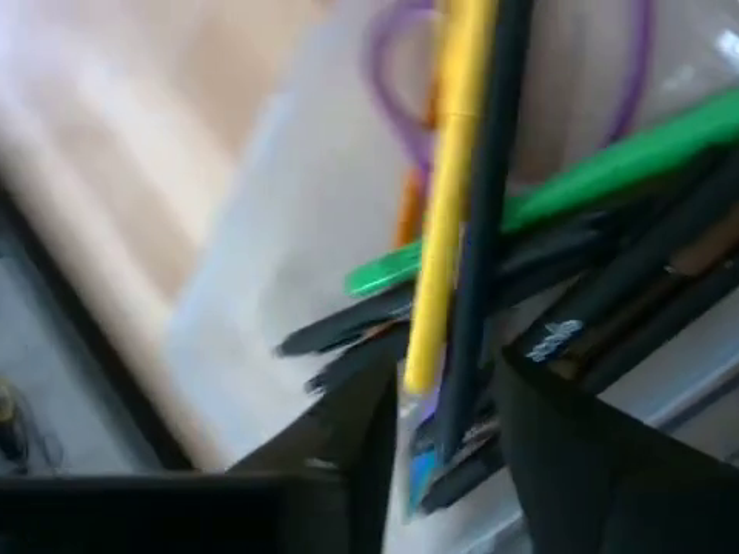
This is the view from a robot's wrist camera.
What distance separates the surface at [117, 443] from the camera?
283 millimetres
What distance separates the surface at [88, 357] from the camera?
287 millimetres
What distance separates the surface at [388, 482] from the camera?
87 millimetres
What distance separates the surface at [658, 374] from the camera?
137 millimetres
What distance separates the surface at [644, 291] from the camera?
116 millimetres
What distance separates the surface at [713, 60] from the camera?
117 millimetres
